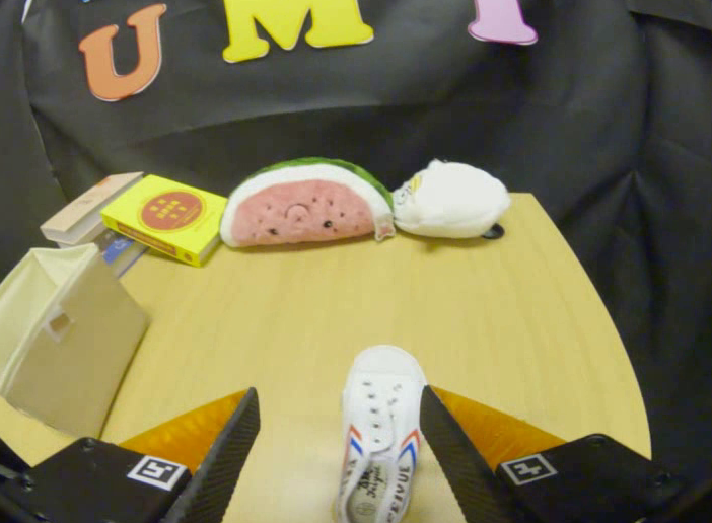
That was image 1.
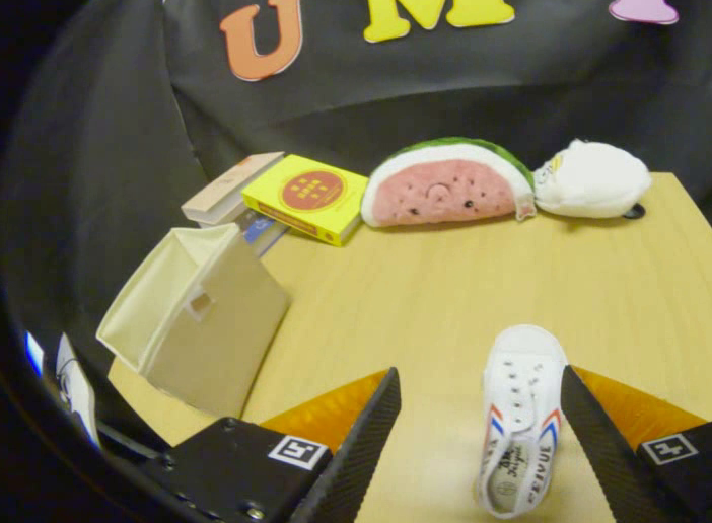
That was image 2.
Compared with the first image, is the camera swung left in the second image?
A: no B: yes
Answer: B
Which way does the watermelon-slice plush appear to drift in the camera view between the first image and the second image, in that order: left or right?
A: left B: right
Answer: B
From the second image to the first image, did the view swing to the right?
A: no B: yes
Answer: B
